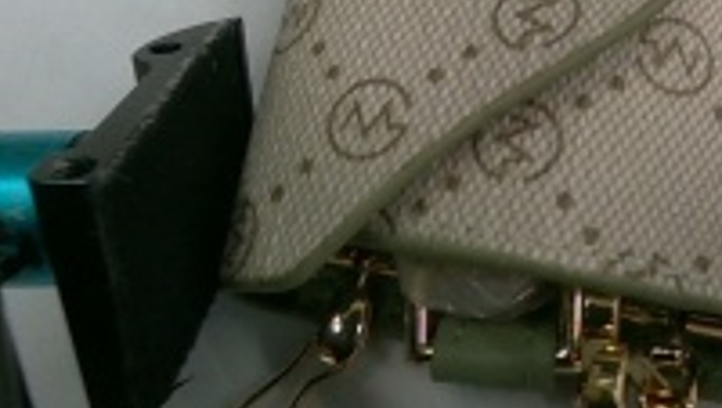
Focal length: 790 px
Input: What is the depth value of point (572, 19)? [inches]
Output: 2.9 in
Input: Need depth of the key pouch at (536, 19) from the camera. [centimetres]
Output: 7.5 cm
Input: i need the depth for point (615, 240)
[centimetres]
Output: 7.1 cm
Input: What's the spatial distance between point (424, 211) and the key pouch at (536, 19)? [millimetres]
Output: 22 mm
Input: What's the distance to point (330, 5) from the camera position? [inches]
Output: 3.3 in
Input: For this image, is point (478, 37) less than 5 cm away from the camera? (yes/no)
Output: no
